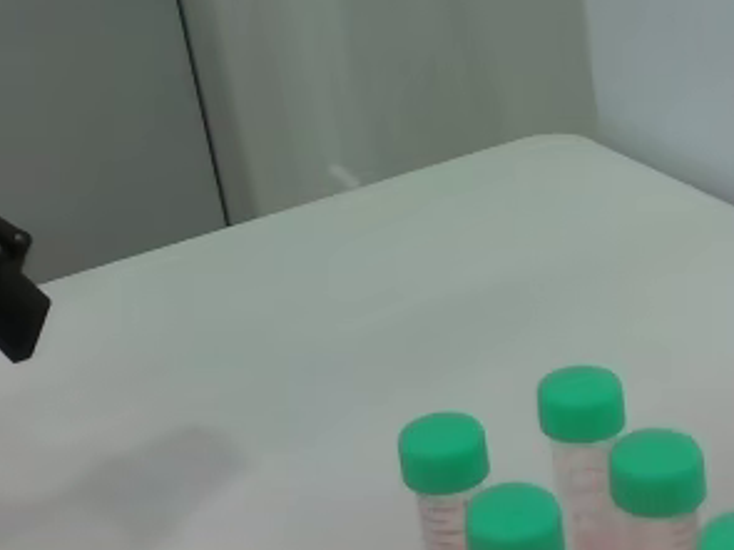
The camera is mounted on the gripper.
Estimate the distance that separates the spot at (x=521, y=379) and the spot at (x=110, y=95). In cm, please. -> The distance of the spot at (x=521, y=379) from the spot at (x=110, y=95) is about 171.1 cm.
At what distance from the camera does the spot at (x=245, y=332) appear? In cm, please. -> Measured from the camera, the spot at (x=245, y=332) is 76.1 cm away.
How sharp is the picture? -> It is rather soft and slightly blurry, with little fine detail.
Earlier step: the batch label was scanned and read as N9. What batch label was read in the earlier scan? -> N9
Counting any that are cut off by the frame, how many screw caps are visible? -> Five
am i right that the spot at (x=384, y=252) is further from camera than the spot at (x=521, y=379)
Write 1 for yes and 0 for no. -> 1
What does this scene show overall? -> Several clear plastic tubes with green screw caps stand together at the lower right, in front of a pale, mostly empty surface. Grey and whitish panels rise behind it, and a dark piece of hardware pokes in at the left edge.
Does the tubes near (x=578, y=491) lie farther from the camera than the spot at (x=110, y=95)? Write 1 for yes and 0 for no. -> 0
